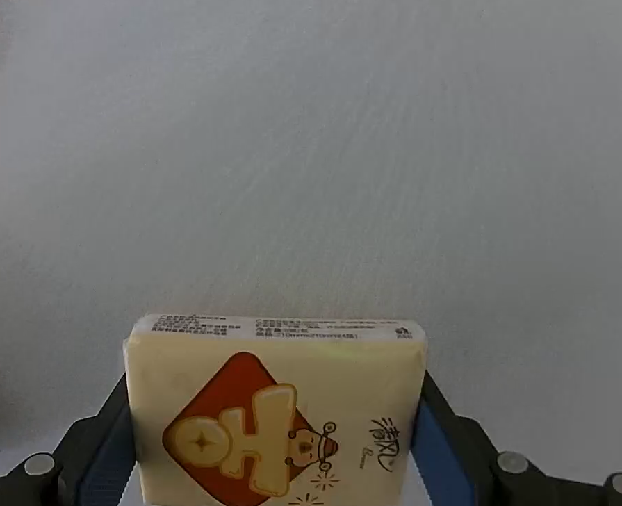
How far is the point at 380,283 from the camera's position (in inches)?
4.69

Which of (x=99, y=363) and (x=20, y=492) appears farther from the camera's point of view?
(x=99, y=363)

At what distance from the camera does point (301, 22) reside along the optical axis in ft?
0.352

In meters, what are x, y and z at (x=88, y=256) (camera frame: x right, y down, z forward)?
(-0.066, 0.001, 0.116)

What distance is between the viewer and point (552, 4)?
10.7cm

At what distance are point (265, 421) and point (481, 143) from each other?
0.310 ft

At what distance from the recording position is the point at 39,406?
0.406 ft

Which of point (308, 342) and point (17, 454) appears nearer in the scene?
point (308, 342)

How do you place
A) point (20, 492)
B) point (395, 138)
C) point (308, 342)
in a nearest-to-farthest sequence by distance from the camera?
1. point (20, 492)
2. point (308, 342)
3. point (395, 138)

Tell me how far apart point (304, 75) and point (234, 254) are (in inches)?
2.09

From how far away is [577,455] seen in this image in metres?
0.134

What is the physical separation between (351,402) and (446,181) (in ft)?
0.214

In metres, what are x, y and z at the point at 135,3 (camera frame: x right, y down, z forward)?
(-0.050, -0.075, 0.104)

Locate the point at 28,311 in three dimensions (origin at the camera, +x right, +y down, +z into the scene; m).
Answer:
(-0.093, 0.019, 0.118)

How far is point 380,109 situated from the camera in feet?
0.367

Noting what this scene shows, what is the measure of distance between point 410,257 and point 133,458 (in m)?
0.091

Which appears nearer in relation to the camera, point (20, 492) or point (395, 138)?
point (20, 492)

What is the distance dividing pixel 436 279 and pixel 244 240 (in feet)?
0.182

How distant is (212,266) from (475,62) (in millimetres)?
97

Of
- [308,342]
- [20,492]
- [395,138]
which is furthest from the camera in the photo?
[395,138]

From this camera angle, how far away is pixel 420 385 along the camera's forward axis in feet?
0.317

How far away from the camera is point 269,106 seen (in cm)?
11.1

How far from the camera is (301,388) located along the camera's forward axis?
0.093 metres
